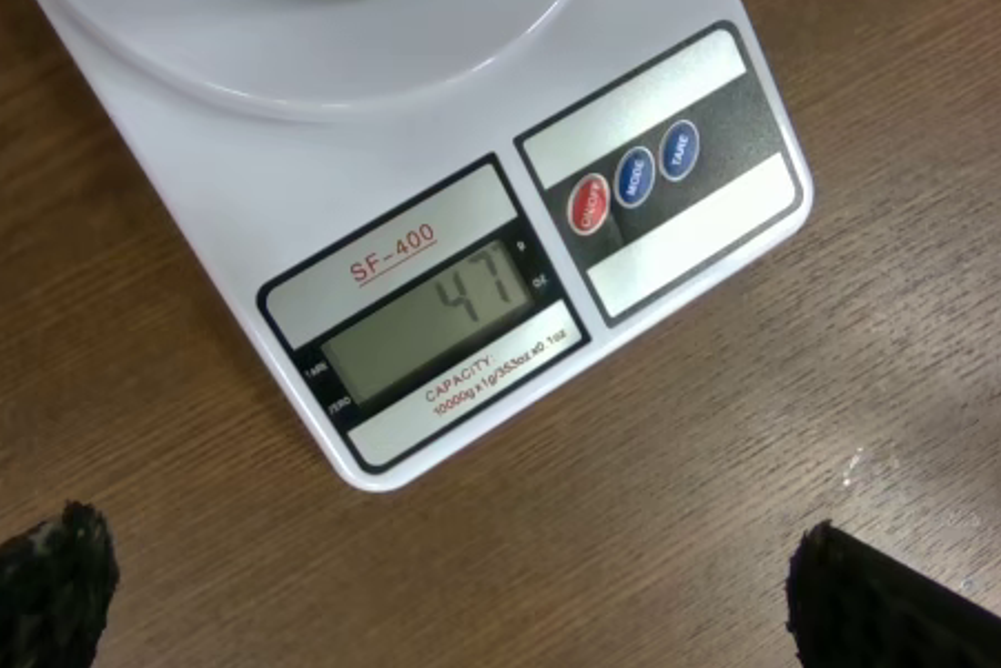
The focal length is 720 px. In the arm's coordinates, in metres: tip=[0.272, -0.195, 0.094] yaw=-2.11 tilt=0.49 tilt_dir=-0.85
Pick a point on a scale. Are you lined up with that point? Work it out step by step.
Scale: pixel (422, 238)
Where the gripper would land: (406, 442)
Offset right in the image ~ 0.002 m
Offset up in the image ~ 0.050 m
Image right, in the arm's axes = (cos(yaw), sin(yaw)) = (cos(-2.11), sin(-2.11)) = (-0.513, -0.858)
Image up, in the arm's axes = (-sin(yaw), cos(yaw)) = (0.858, -0.513)
Move = offset right * image right + offset up * image up = 0.002 * (-0.513, -0.858) + 0.050 * (0.858, -0.513) = (0.042, -0.027) m
Target = tip + move = (0.272, -0.195) + (0.042, -0.027) = (0.314, -0.222) m
Length of the move = sqrt(0.042**2 + (-0.027)**2) = 0.050 m
Lined up (within 0.02 m)? 0.050 >= 0.02, so no
